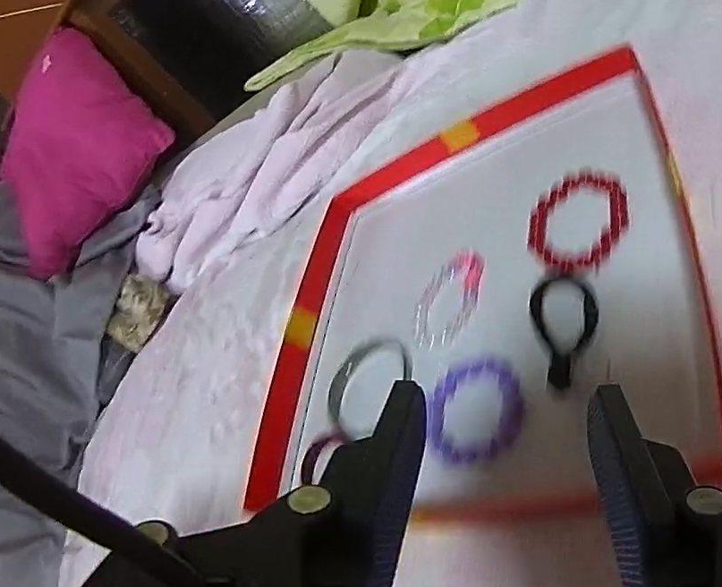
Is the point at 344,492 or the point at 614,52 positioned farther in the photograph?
the point at 614,52

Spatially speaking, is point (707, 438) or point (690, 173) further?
point (690, 173)

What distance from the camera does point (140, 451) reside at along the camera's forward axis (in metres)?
0.552

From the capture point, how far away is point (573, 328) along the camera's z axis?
243 mm

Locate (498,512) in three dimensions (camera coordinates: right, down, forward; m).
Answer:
(0.055, 0.096, 0.221)

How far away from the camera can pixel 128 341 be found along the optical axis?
2.561 feet

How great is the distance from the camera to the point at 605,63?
302 millimetres

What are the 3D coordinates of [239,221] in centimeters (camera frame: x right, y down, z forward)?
(-15.6, -8.7, 67.9)

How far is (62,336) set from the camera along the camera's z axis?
31.56 inches

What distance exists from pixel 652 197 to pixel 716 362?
104mm

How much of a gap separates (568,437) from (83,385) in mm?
780

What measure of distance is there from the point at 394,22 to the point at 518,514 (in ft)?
2.135

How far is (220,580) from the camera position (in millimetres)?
73

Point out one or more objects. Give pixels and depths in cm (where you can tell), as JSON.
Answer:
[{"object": "red bead bracelet", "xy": [579, 222]}, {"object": "pink-clear bracelet", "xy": [452, 300]}, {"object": "black hair tie", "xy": [564, 318]}, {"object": "red-rimmed white tray", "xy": [532, 110], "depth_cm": 34.6}, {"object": "purple bead bracelet", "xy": [476, 412]}, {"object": "silver bangle", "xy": [367, 374]}]

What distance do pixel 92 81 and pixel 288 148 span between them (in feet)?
1.662

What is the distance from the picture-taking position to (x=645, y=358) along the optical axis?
0.208 m

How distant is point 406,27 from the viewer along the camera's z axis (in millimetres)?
658

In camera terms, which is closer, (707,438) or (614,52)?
(707,438)
